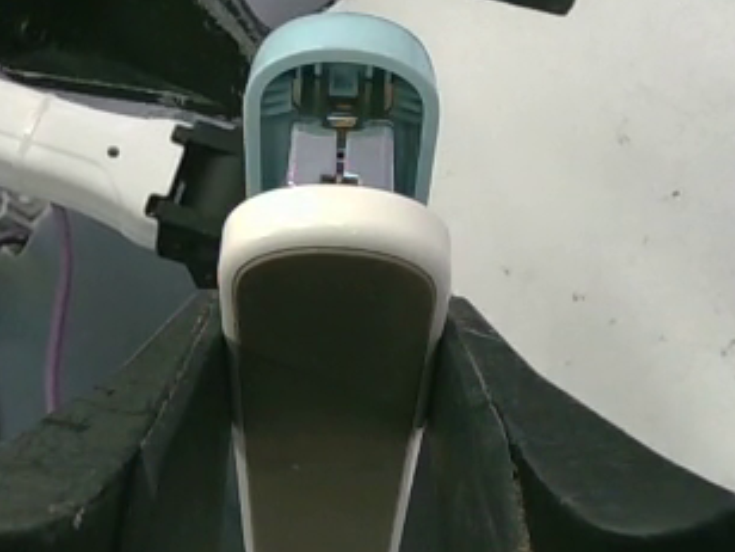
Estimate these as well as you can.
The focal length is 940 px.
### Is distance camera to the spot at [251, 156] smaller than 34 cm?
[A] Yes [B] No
A

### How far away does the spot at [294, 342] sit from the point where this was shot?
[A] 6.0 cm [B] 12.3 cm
B

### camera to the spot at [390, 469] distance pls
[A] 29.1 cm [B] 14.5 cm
B

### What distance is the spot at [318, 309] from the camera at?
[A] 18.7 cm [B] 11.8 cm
B

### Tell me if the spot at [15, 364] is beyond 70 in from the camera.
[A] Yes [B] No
B

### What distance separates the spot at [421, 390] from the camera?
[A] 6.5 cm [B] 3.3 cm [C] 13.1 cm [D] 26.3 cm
C

